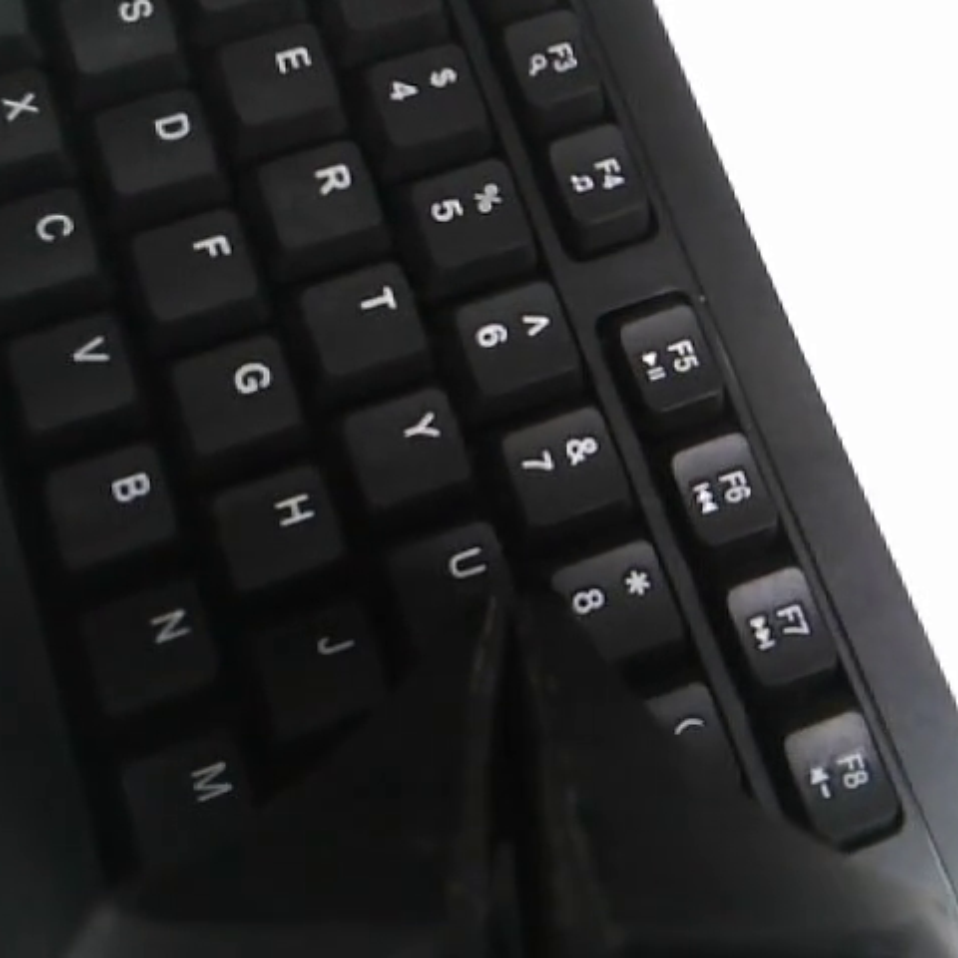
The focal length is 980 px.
Measured at the fingertips, my distance to the spacebar at <20, 829> is 59 millimetres.
Measured at the fingertips, my distance to the keyboard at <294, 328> is 58 millimetres.
